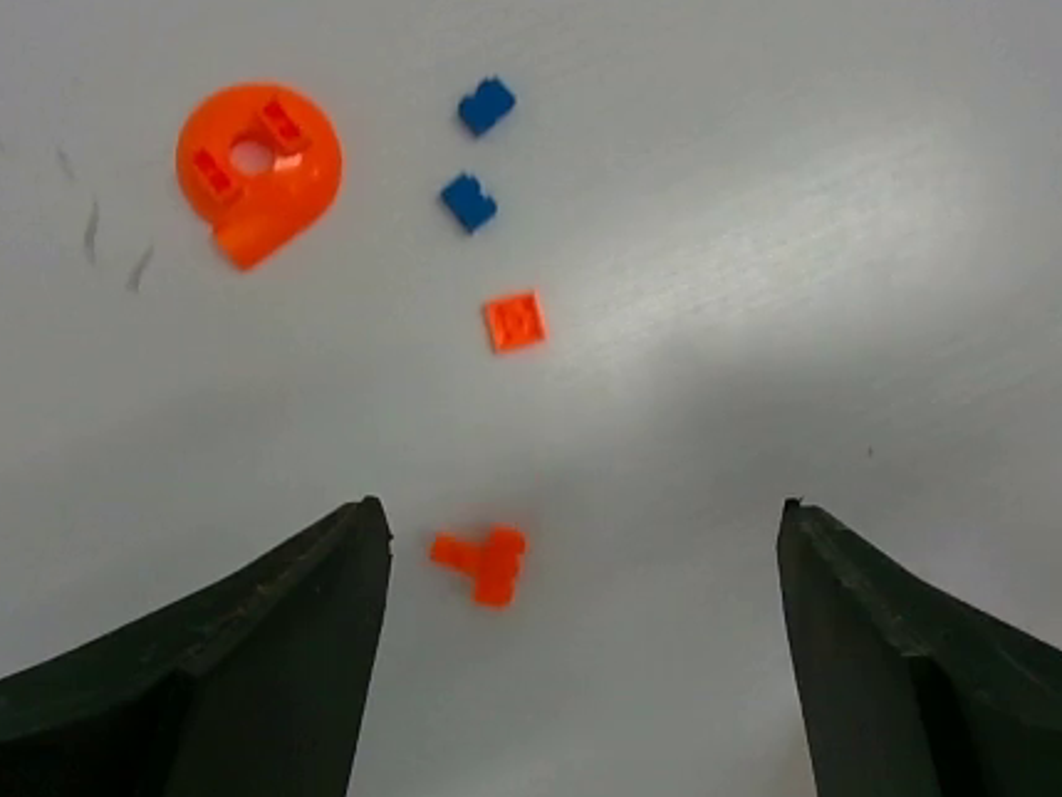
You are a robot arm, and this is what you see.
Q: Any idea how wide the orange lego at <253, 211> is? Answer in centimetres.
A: 4.7 cm
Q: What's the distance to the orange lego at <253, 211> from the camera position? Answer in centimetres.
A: 28.3 cm
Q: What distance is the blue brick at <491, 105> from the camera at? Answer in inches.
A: 11.5 in
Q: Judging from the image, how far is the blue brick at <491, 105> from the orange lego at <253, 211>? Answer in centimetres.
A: 7.7 cm
